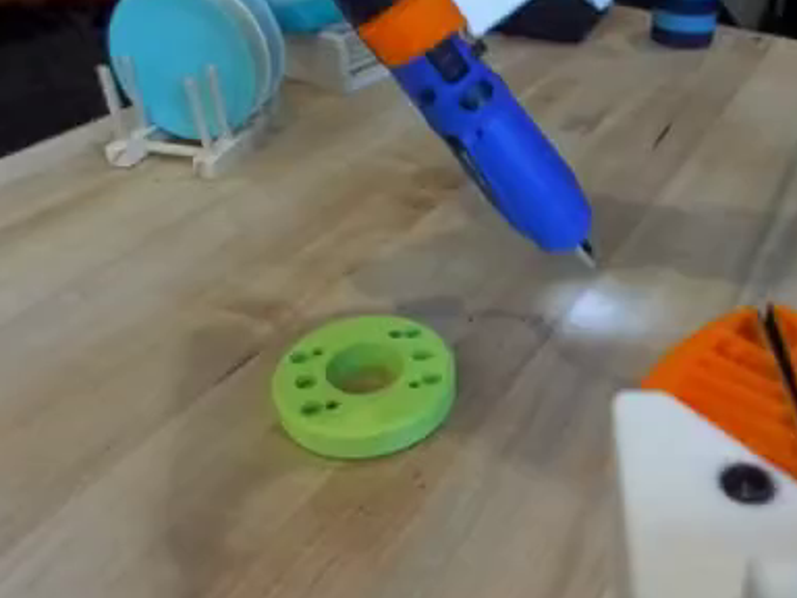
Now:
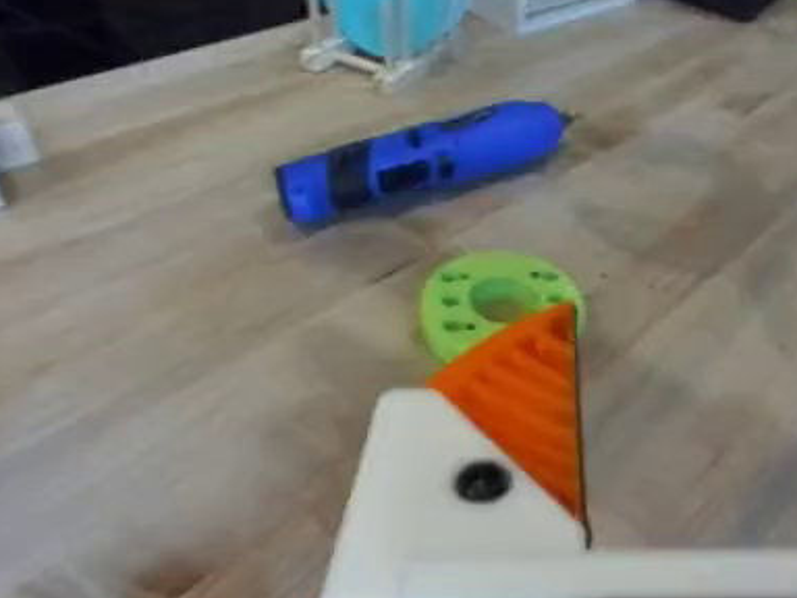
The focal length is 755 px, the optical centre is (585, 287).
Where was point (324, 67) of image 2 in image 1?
[136, 160]
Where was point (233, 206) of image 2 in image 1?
[46, 329]
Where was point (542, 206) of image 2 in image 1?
[395, 261]
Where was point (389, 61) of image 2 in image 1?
[207, 142]
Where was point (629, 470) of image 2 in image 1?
[529, 514]
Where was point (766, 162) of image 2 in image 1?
[616, 175]
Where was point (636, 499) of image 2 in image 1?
[540, 543]
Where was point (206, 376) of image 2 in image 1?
[35, 526]
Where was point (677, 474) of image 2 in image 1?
[579, 506]
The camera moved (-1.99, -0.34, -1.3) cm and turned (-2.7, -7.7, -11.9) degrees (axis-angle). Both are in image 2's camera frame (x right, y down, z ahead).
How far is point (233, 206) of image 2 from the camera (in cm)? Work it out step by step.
In image 1: (46, 329)
Lens distortion: small
Without the rotation = (46, 329) rotated by (2.7, 7.7, 11.9) degrees = (191, 198)
Shift in x = 191 - 233 = -42 px
Pixels from centre = 191 - 585 = -394 px
Depth = (focal length · move right - pixels from centre · move ahead) / shift = (755 · (-1.99) - (-394) · (-1.3)) / (-42) = (-1502.45 - 512.2) / (-42) = -2014.65 / (-42) = 48.0 cm
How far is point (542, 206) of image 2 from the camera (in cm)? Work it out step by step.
In image 1: (395, 261)
Lens distortion: small
Without the rotation = (395, 261) rotated by (2.7, 7.7, 11.9) degrees = (512, 199)
Shift in x = 512 - 542 = -30 px
Pixels from centre = 512 - 585 = -73 px
Depth = (focal length · move right - pixels from centre · move ahead) / shift = (755 · (-1.99) - (-73) · (-1.3)) / (-30) = (-1502.45 - 94.9) / (-30) = -1597.35 / (-30) = 53.2 cm
